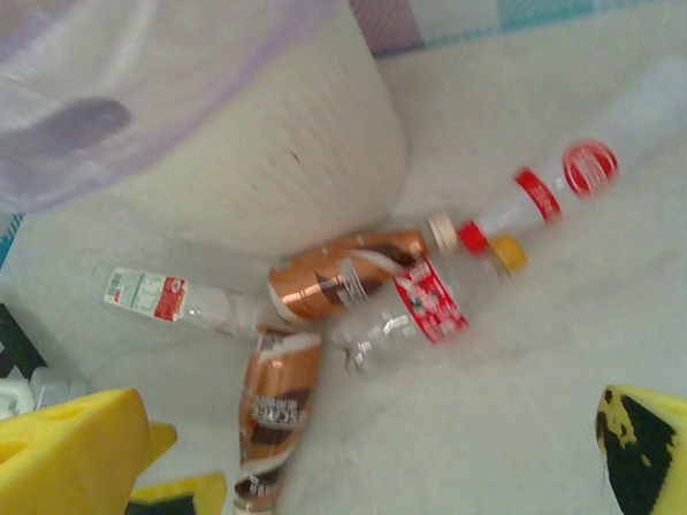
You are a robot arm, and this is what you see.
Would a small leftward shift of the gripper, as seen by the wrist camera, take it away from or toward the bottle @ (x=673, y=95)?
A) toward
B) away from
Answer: B) away from
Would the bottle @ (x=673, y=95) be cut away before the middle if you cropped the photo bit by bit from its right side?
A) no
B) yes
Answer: B) yes
